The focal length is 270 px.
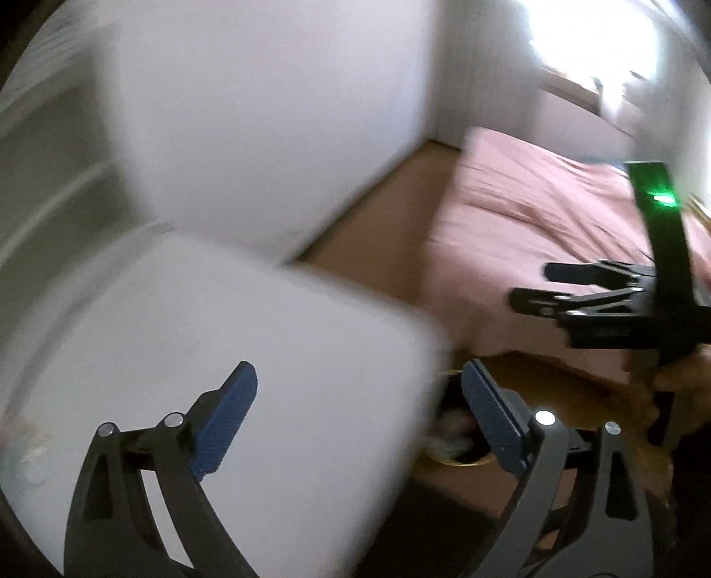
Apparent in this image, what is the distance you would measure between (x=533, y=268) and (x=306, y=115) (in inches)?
34.51

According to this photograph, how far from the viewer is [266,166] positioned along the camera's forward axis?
30.34 inches

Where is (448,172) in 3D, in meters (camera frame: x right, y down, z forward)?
(0.752, -0.959, 2.029)

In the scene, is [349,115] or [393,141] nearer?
[349,115]

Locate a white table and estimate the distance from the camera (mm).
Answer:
(213,356), 193 mm

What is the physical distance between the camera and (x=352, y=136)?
116.7 cm

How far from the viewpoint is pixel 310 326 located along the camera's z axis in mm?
218

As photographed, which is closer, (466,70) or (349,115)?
(349,115)

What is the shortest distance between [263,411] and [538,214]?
1034mm

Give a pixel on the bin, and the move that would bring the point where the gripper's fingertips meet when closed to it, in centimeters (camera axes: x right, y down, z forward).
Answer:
(453, 438), offset (26.0, 36.5, 49.2)

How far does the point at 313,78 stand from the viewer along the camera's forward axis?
735 mm

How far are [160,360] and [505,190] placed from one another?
1.155m

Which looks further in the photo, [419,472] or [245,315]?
[419,472]

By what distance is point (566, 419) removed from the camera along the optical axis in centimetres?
68.4

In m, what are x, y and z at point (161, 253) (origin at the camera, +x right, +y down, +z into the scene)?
(-0.243, -0.045, 0.275)

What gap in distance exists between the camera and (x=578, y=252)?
0.716 meters

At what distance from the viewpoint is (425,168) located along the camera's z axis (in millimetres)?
2038

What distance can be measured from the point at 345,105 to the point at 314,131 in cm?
24.1

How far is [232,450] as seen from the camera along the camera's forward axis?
5.75 inches
